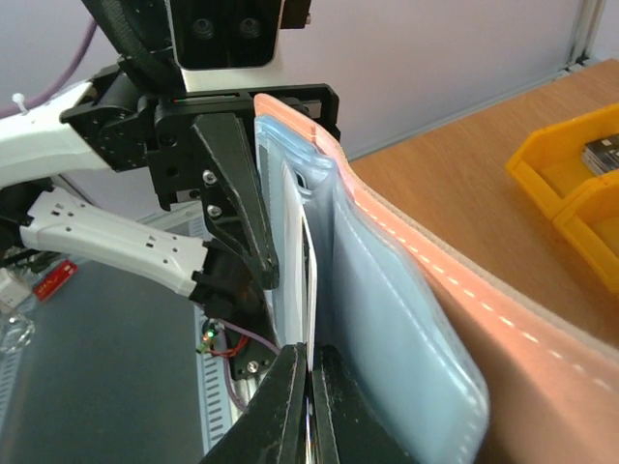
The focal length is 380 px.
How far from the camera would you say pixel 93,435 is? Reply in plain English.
The camera is 538 mm from pixel 93,435.
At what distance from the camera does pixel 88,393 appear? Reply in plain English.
I'd estimate 582 mm.
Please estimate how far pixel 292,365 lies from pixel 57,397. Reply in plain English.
It's about 688 mm.
